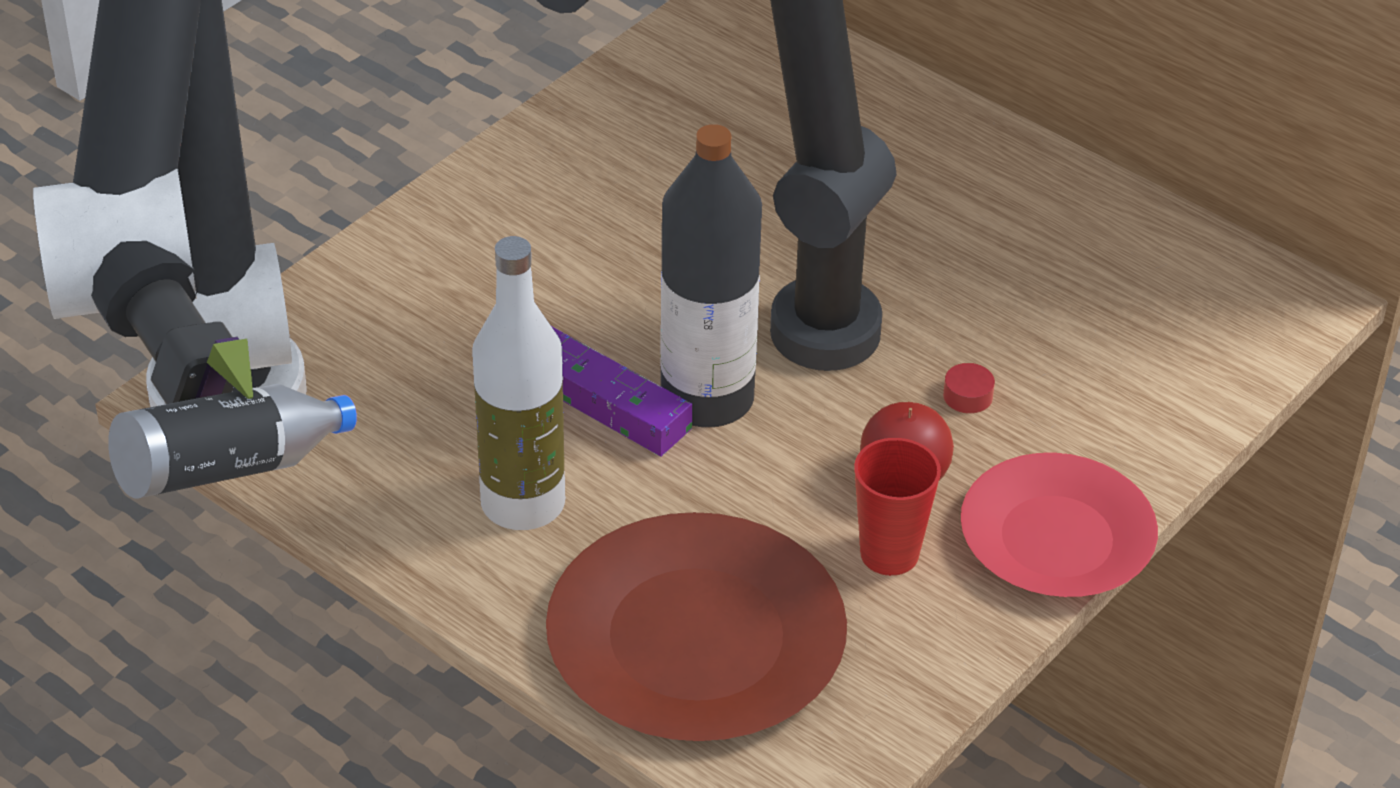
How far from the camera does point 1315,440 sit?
9.628ft

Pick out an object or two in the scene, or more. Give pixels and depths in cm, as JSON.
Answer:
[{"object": "plate", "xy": [696, 626], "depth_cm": 244.8}]

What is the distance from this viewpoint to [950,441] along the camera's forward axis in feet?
8.336

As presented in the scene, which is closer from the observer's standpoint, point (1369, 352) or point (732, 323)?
point (732, 323)

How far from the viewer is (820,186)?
253.3 centimetres

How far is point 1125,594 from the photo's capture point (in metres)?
3.276

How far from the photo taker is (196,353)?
2.279 meters

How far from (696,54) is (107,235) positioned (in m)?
0.874

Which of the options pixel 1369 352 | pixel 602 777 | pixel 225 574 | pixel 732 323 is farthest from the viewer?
pixel 225 574

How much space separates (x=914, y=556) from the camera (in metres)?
2.490

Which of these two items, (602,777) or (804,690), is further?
(602,777)

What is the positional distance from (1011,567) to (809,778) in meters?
0.291

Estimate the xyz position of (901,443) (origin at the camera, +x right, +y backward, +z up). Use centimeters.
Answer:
(17.5, -246.7, -4.3)

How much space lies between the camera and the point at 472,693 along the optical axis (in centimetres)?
353.9

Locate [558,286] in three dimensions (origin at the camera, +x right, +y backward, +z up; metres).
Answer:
(-0.137, -2.760, 0.104)

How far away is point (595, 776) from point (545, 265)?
2.923 feet

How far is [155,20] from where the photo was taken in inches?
93.25

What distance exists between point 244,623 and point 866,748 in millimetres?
1444
